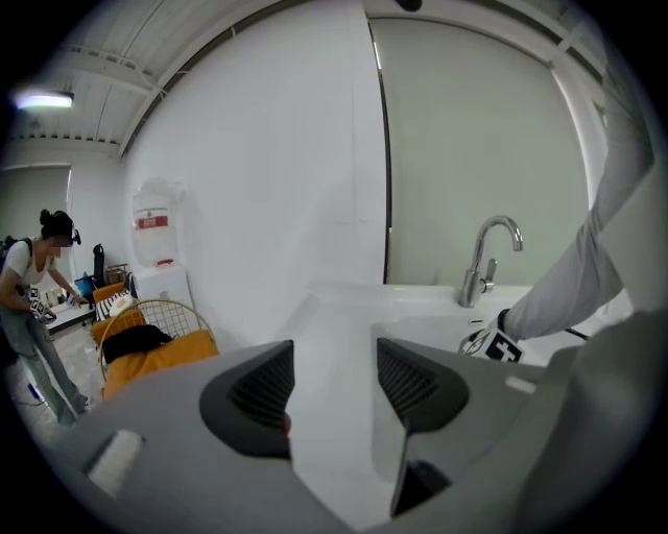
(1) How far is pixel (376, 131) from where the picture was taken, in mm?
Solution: 384 mm
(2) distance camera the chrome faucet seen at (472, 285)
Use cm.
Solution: 35.4 cm
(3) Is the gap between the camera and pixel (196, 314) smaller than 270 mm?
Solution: no
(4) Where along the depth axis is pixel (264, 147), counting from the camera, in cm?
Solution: 47.1 cm
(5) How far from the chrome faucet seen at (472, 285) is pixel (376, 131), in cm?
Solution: 52.9 cm
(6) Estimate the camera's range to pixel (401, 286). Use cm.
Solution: 45.8 cm
